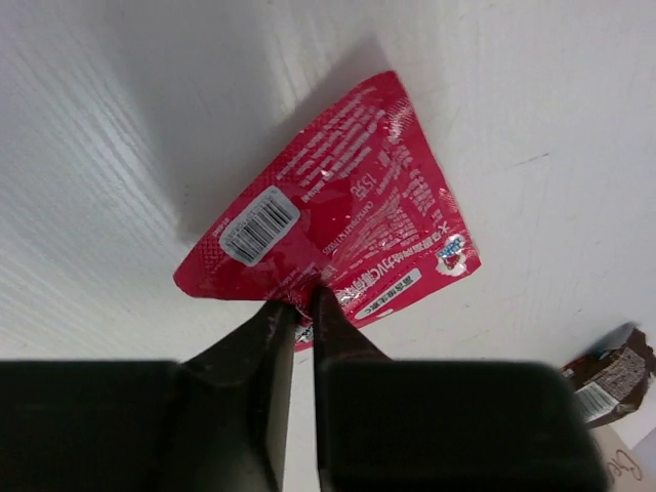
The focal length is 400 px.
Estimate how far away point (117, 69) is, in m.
0.09
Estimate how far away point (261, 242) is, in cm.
11.8
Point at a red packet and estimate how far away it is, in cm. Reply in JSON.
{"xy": [352, 212], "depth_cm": 11.7}
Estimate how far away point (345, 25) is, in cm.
9.6
